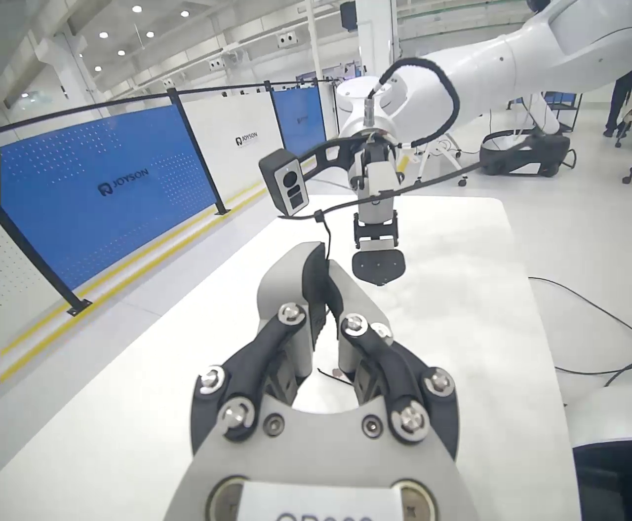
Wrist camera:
### How far off is the spot at <351, 36> from whoever took this picture? Roughly is fine. Tell me briefly.
416 cm.

### depth of the spot at <108, 255>
Roughly is fine. Tell me briefly.
Estimated at 170 cm.

### What distance separates the spot at <444, 234> from the camera? Roughly is fine. Answer in a sentence.
The depth is 49 cm.

### depth of the spot at <182, 79> relative to the spot at <180, 338>, how much more
Roughly is fine. Answer in a sentence.
The spot at <182, 79> sits 370 cm further back.

### Please verify whether the lens is less than 80 cm from the spot at <415, 277>.
Yes

### How far into the scene is the spot at <62, 238>, counting from the camera? Roughly is fine. Tell me briefly.
144 cm.

